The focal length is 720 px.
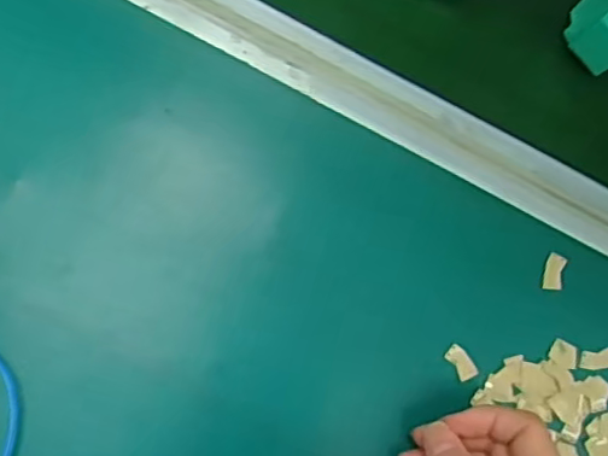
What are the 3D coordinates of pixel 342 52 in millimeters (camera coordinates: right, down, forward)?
(21, -100, 416)

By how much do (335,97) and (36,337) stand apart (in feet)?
1.526

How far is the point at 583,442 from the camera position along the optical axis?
40.8 centimetres

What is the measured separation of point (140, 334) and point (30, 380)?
11.8 centimetres

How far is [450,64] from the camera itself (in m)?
0.432

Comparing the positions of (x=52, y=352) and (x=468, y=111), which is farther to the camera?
(x=52, y=352)

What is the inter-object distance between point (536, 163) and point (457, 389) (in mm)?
140

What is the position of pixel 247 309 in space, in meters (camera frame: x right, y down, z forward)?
(-0.054, 0.078, 0.679)

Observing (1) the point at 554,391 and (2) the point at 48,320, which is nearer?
(1) the point at 554,391

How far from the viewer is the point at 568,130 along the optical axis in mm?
452

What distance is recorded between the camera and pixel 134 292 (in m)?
0.732

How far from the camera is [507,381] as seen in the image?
0.404 meters

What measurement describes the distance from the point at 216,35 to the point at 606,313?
0.894 ft

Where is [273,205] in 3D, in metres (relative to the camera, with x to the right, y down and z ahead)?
(-0.030, -0.021, 0.688)

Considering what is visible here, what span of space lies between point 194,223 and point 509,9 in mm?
397

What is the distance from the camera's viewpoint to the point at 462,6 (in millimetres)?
433

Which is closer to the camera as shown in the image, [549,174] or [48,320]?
[549,174]

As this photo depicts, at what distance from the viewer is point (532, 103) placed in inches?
17.15

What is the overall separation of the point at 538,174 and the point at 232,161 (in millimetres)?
358

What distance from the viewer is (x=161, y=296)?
72.3 centimetres

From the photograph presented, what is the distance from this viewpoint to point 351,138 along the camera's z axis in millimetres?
624
